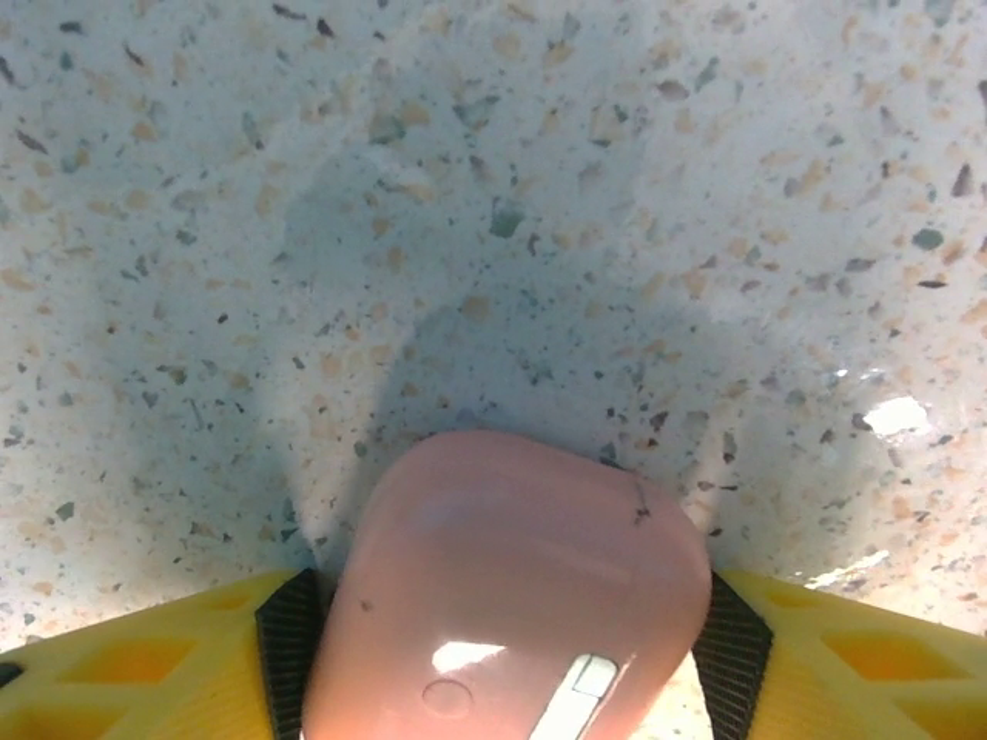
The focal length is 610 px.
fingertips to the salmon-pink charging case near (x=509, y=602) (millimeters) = 23
